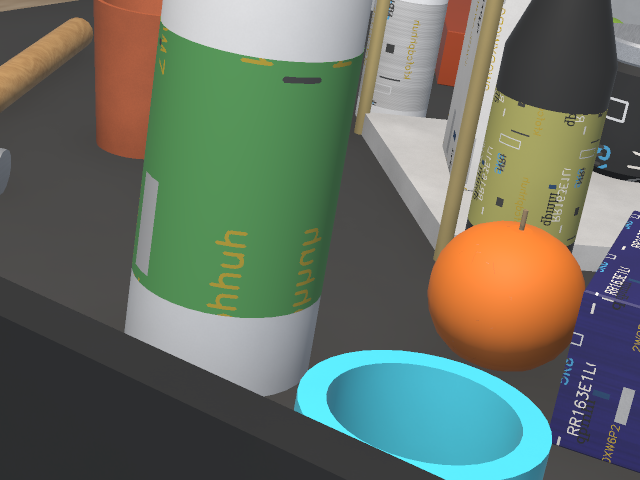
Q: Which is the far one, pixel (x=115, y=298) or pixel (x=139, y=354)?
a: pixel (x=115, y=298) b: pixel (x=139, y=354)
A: a
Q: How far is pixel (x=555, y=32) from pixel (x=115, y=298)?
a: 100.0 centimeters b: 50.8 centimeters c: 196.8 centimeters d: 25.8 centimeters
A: d
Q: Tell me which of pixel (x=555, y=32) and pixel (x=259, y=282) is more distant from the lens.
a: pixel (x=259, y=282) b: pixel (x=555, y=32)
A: b
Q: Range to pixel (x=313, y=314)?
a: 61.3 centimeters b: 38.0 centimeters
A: a
